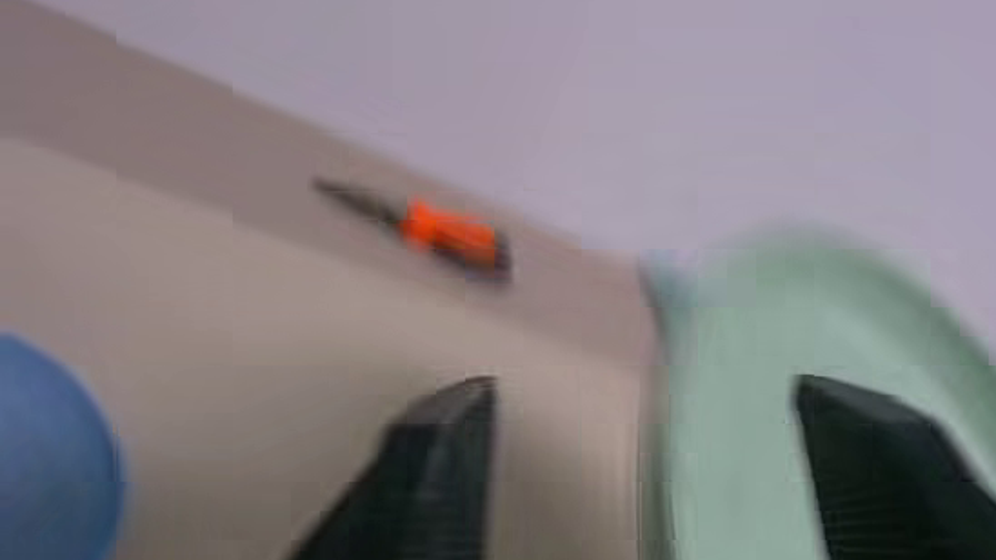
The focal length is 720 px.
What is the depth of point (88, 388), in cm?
29.0
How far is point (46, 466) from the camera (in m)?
0.251
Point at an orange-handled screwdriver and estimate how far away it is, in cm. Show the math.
Position in the image: (444, 233)
Edges: (323, 178), (511, 262)
Apparent size = √((511 - 323)² + (262 - 178)²) = 206 px
True size ≈ 15.5 cm
Depth = focal length · true size / apparent size = 720 · 15.5 / 206 = 54.2 cm
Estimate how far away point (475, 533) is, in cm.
8.7
